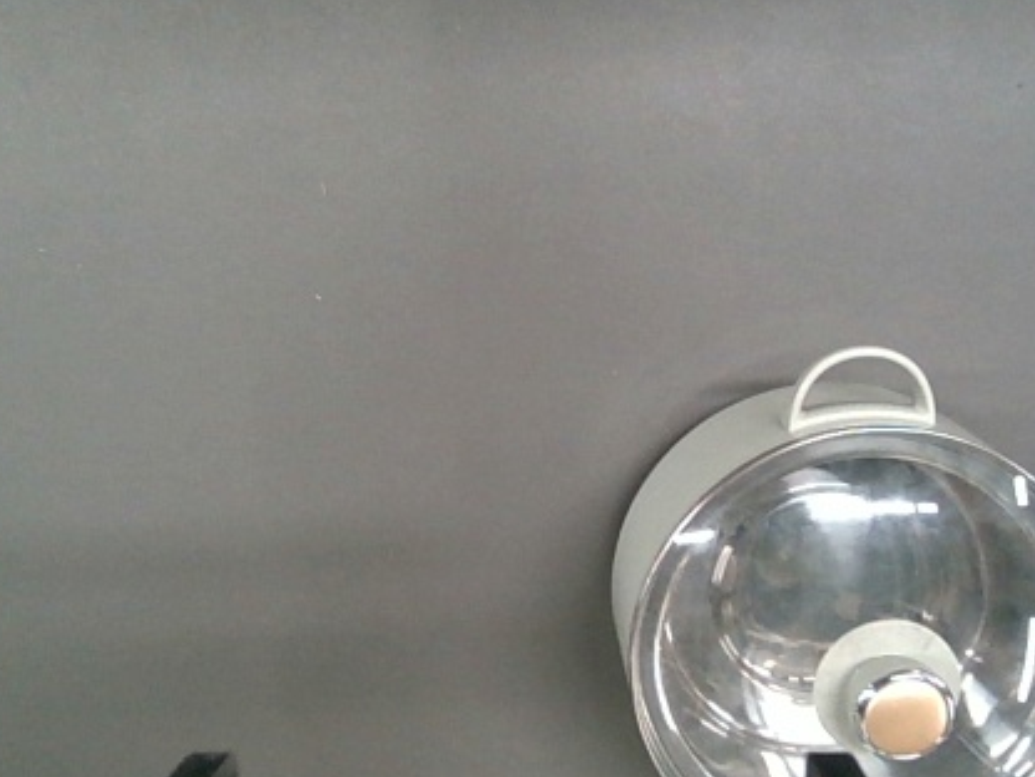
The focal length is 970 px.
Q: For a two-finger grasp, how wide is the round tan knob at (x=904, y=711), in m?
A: Roughly 0.042 meters.
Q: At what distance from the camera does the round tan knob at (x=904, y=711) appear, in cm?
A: Roughly 42.2 centimeters.
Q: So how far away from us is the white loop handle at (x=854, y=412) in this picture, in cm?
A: Roughly 46.8 centimeters.
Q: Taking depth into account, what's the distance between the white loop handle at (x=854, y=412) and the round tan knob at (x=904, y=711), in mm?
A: Roughly 141 millimeters.
